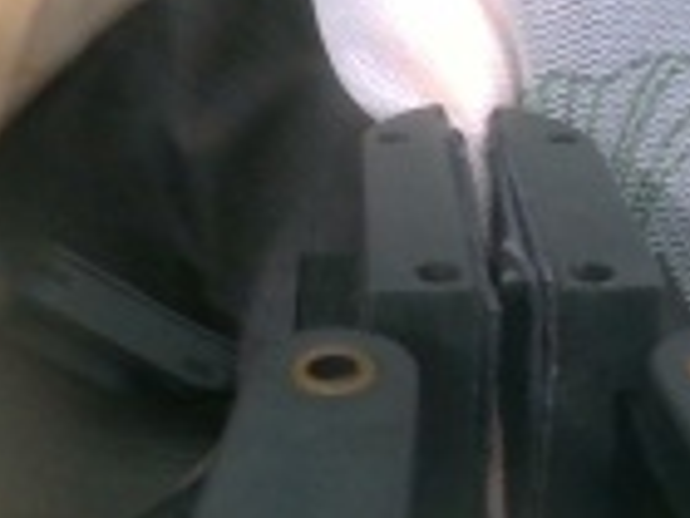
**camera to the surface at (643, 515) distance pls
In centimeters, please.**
7.7 centimeters.

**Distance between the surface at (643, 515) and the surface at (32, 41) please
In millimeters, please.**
206 millimeters.

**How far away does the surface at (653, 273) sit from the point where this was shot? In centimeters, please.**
8.0 centimeters.

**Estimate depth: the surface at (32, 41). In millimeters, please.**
248 millimeters.

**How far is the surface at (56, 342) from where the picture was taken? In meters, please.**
0.162 meters.

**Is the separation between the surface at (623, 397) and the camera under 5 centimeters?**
No.

